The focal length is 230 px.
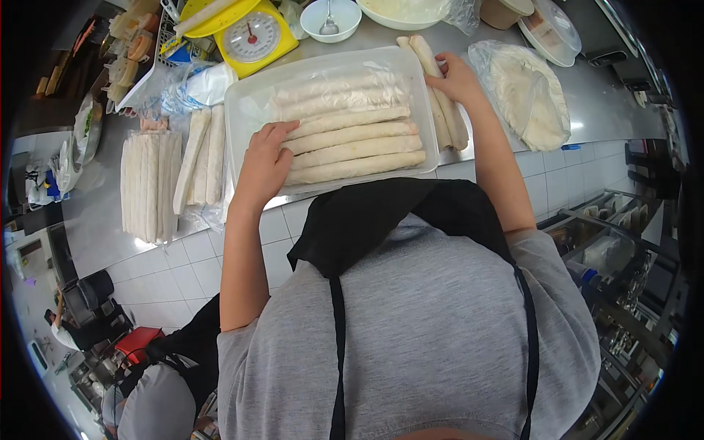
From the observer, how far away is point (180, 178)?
0.338 metres

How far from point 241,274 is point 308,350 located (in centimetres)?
15.3

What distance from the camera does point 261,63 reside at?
31.7cm

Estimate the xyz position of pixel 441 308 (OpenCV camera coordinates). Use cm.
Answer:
(6.1, 5.8, 13.7)

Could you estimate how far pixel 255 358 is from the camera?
145 mm

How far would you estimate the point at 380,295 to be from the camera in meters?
0.152

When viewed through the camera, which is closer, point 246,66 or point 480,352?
point 480,352

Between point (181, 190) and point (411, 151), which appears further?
point (181, 190)

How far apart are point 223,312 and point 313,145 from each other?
27.2 cm

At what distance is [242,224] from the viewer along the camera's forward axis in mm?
241

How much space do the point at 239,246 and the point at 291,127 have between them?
0.573 ft

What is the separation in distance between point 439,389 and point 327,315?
0.093 meters

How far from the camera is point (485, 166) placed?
0.867 feet

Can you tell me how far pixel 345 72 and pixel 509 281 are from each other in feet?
1.106

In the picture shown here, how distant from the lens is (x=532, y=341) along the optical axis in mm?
102

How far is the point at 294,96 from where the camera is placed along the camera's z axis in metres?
0.307

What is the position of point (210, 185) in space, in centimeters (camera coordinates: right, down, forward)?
(-26.8, -7.1, 36.3)

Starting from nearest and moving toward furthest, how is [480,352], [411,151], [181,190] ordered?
[480,352]
[411,151]
[181,190]

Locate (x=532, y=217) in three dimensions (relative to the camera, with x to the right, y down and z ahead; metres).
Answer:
(0.250, -0.007, 0.239)

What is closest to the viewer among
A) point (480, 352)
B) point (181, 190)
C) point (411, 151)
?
point (480, 352)

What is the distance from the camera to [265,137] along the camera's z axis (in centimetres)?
26.0

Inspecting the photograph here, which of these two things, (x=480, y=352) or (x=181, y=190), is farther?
(x=181, y=190)

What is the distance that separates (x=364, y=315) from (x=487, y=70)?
0.474 m
